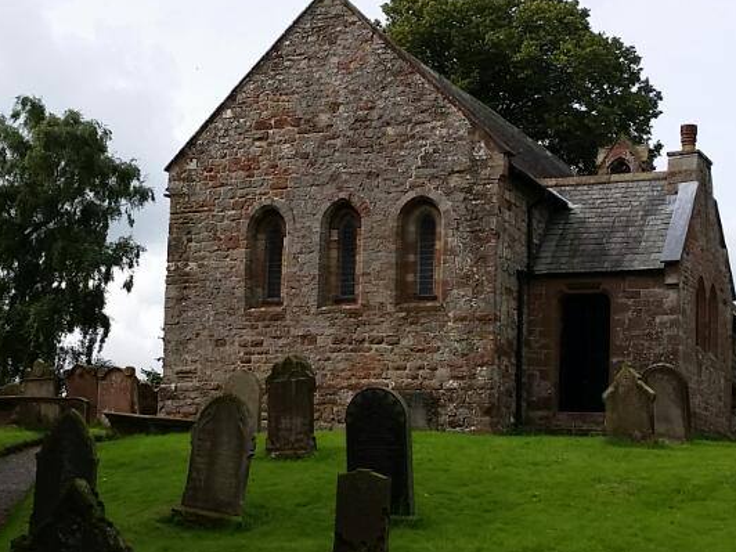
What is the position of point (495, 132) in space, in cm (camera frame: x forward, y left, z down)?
(3344, -298, -336)

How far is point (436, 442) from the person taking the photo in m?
24.1

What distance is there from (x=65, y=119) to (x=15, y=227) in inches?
159

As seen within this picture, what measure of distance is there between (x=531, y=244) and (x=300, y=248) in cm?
499

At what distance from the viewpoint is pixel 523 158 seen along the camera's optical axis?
34442mm

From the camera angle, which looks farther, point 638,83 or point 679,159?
point 638,83

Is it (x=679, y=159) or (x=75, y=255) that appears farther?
(x=75, y=255)

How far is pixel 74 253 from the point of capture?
43.7 metres

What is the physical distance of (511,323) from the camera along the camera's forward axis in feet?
96.7

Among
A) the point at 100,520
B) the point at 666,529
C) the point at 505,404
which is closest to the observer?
the point at 100,520

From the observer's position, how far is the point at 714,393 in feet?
109

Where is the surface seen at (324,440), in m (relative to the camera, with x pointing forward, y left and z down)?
(24.48, 0.75, 2.84)

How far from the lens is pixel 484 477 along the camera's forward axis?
2074 centimetres

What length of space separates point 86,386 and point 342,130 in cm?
788

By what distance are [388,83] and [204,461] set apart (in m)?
14.0

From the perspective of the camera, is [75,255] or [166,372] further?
[75,255]

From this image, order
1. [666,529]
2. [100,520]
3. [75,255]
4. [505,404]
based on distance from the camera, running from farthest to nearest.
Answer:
[75,255] → [505,404] → [666,529] → [100,520]

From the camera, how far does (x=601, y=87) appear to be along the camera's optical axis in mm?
45102

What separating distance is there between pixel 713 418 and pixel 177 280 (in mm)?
12652

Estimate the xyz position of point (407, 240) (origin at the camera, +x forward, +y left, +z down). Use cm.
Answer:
(2979, -82, -75)

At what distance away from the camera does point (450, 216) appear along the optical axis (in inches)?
1149

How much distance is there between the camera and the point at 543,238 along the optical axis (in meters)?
31.3

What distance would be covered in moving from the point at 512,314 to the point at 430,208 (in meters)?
2.78
